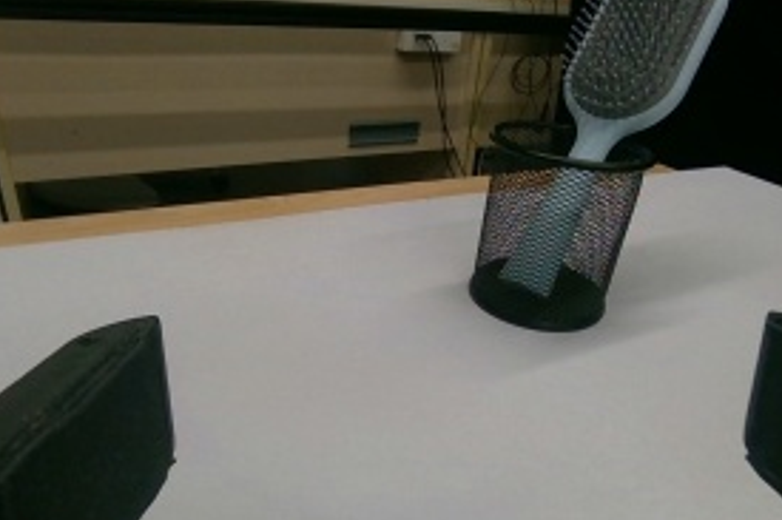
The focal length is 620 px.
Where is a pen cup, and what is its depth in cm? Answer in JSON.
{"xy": [561, 197], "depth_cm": 31.5}
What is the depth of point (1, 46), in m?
1.156
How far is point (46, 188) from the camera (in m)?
1.727
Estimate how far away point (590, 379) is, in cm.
31.1
